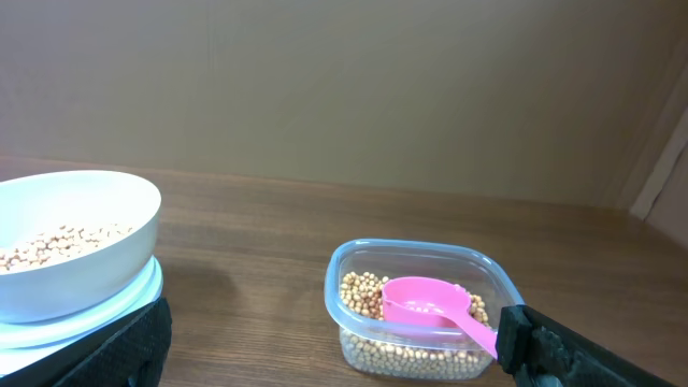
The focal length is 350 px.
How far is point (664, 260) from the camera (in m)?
0.50
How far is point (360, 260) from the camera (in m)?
0.34
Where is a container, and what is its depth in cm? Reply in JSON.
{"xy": [388, 348], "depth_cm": 26.3}
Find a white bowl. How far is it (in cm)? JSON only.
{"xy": [77, 198], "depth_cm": 35.6}
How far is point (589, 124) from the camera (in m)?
0.58
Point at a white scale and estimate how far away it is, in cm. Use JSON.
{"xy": [32, 340], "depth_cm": 25.1}
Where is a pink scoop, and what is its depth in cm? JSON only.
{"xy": [424, 301], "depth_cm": 31.9}
